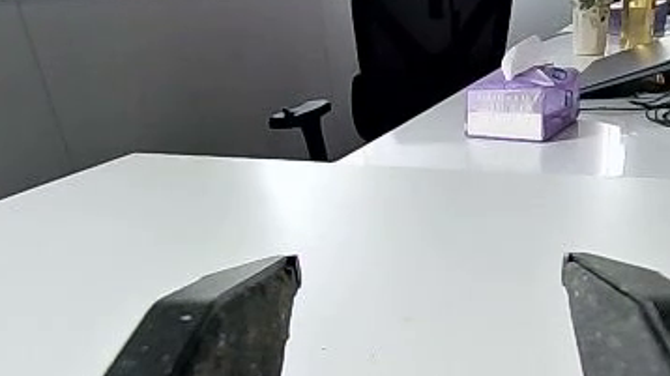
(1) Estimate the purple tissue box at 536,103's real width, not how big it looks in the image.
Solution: Somewhere near 70 mm.
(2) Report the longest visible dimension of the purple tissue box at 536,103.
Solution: I make the purple tissue box at 536,103 about 127 mm.
